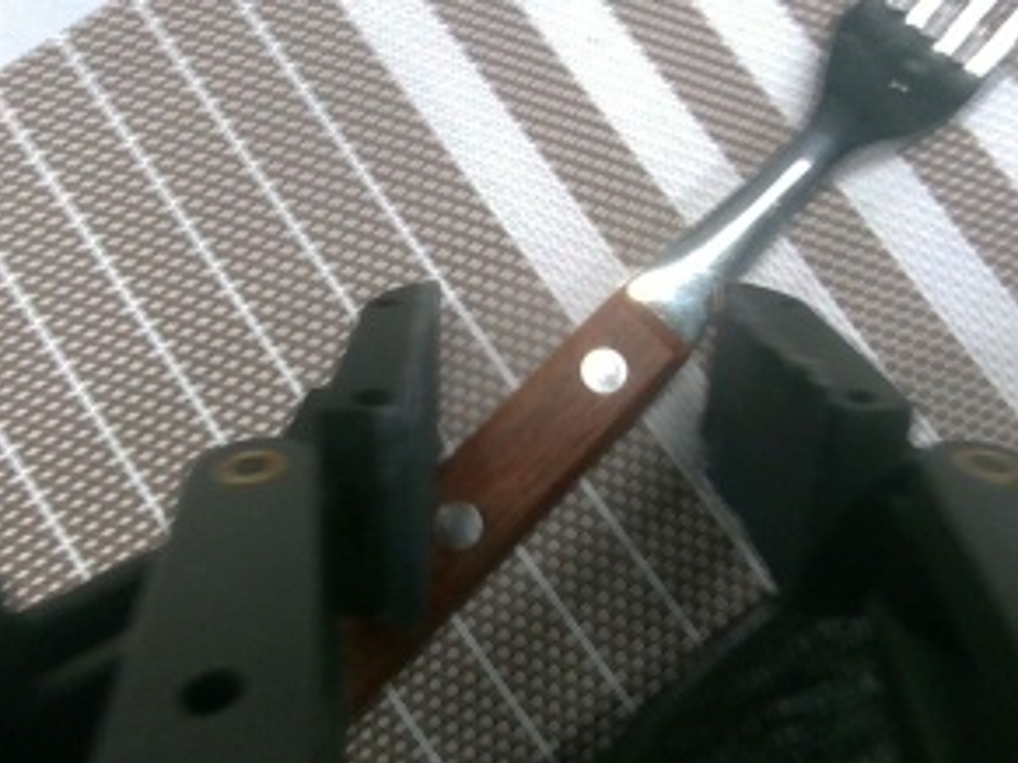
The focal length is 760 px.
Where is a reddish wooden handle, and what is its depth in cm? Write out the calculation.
Location: (509, 470)
Endpoints: (450, 462), (526, 533)
Span in the image = sqrt((526 - 450)^2 + (533 - 462)^2) = 104 px
Real span: about 1.4 cm
Depth = focal length * real span / span in the image = 760 * 1.4 / 104 = 10.2 cm
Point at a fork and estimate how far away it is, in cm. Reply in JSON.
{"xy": [918, 54], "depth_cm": 11.4}
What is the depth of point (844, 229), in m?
0.112
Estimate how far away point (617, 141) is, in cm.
11.3
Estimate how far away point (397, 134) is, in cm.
11.2
